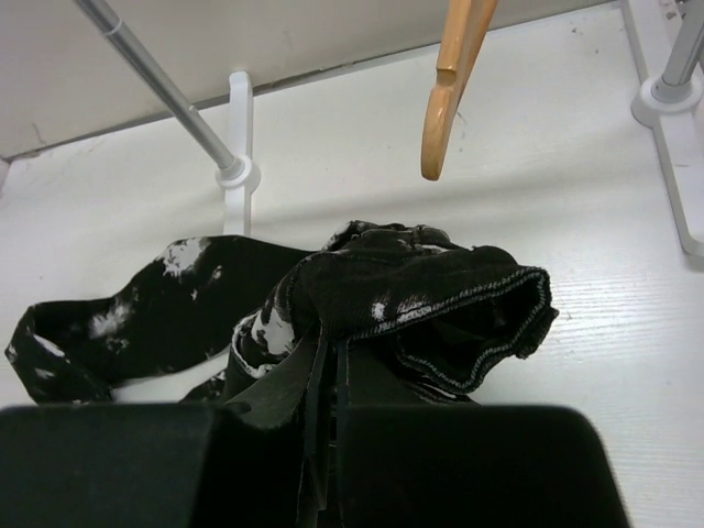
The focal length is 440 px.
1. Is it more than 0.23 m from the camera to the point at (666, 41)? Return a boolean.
true
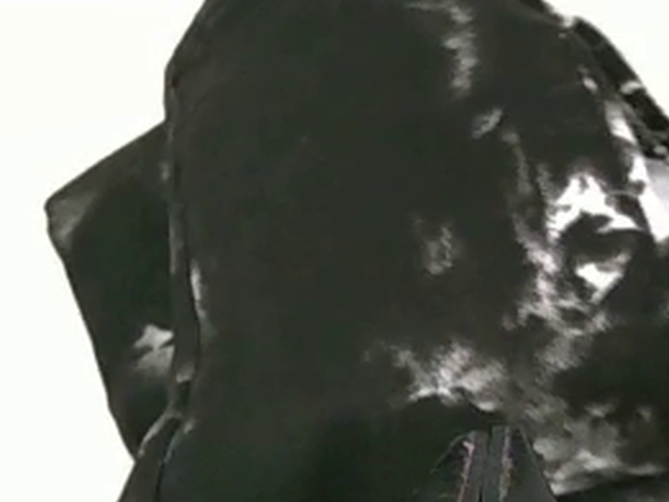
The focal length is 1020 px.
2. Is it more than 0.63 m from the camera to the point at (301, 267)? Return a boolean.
false
